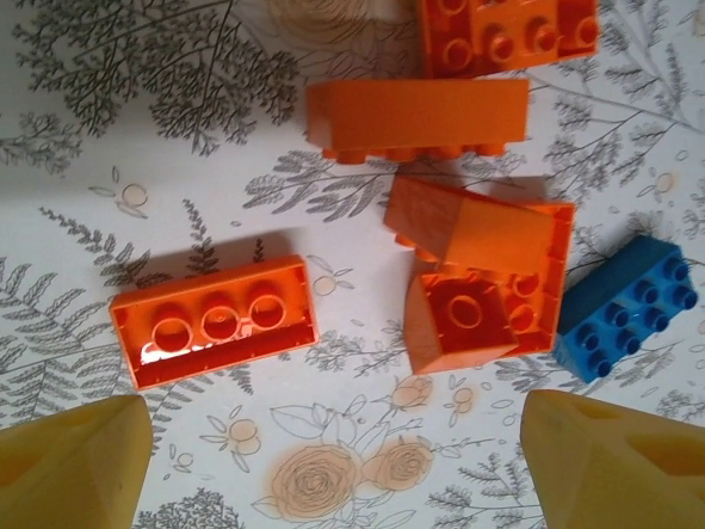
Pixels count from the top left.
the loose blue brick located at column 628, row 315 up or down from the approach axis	Down.
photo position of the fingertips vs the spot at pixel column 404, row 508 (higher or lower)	Higher.
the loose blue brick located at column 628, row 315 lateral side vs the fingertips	Right.
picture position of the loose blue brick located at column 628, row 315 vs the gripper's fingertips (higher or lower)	Higher.
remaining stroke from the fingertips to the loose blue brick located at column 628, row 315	8.9 cm.
